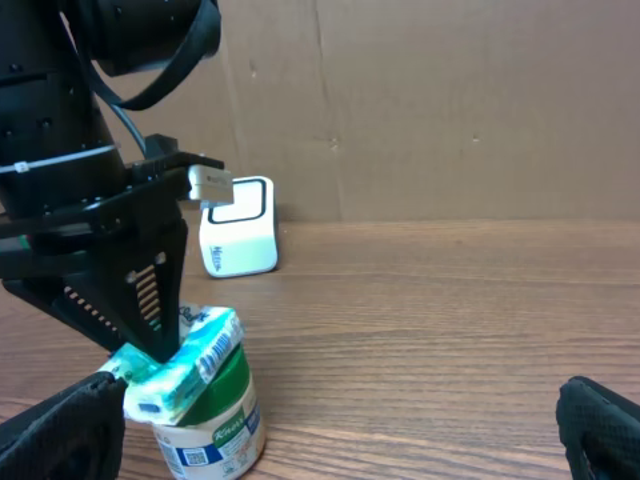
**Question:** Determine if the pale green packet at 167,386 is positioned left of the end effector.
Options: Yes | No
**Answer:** Yes

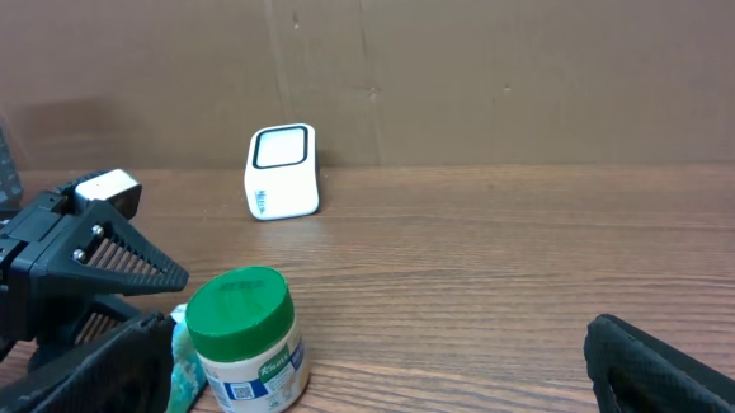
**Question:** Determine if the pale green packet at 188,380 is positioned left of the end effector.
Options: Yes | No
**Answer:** Yes

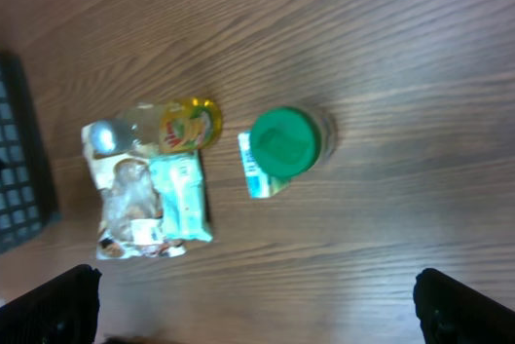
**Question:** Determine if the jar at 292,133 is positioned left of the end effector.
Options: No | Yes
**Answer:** No

